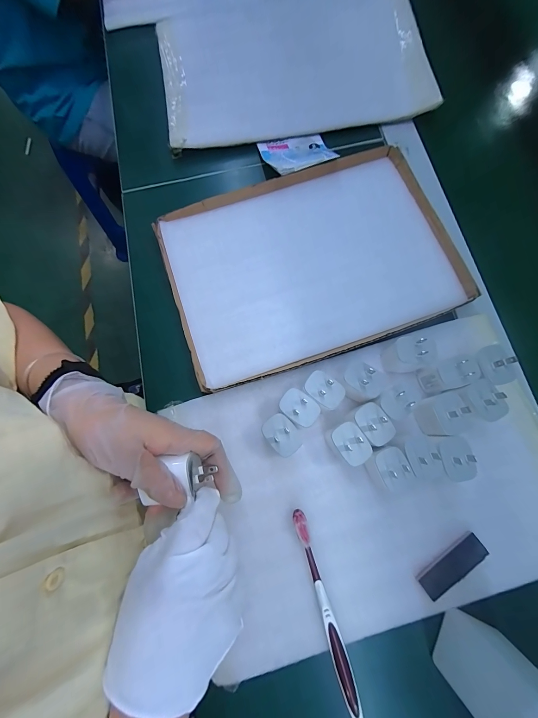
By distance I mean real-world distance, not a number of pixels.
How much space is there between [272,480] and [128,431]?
168 mm

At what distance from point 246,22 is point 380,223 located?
0.441 meters

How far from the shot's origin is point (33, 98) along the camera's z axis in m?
0.681

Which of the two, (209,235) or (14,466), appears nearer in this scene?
(14,466)

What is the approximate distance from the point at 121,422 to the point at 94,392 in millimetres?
41

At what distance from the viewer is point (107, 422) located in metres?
0.225

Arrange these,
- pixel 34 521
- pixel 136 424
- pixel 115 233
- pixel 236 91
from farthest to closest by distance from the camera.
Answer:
pixel 115 233, pixel 236 91, pixel 136 424, pixel 34 521

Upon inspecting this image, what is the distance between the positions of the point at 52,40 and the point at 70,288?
0.844 meters

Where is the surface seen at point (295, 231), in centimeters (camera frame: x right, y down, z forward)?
(3.5, -17.2, 39.7)

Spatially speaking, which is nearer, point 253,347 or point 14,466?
point 14,466

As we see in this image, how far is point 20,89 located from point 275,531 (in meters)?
1.047

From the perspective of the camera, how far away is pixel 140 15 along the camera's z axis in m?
0.503

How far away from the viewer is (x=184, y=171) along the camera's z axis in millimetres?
438

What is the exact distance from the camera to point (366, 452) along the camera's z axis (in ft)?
0.929

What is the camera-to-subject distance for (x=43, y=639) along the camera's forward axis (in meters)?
0.173

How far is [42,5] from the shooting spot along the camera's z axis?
0.541 m

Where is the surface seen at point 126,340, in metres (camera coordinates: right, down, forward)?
(-0.576, -0.074, 1.187)

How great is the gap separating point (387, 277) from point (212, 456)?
311 millimetres

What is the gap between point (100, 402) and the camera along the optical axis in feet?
0.779

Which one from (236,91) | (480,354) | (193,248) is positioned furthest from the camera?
(236,91)

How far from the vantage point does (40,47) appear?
60.9 cm

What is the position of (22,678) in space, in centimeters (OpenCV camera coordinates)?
(-13.3, 17.3, 15.9)

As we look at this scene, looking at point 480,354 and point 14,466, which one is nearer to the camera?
point 14,466
